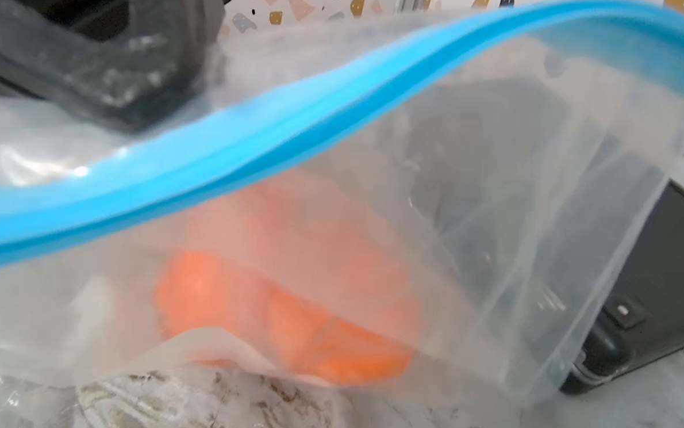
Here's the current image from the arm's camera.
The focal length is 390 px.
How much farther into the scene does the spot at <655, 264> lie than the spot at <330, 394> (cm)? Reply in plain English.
Roughly 5.0 cm.
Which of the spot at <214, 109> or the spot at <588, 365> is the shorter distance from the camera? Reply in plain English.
The spot at <214, 109> sits closer.
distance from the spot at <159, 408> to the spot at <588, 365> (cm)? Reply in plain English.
Best guess: 26.9 cm.
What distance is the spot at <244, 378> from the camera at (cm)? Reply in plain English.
Approximately 24.5 cm.
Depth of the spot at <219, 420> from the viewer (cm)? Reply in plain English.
That's 22.5 cm.
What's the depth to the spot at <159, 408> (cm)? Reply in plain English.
That's 22.2 cm.
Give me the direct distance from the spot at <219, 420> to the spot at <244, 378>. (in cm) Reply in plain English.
About 2.8 cm, straight-line.
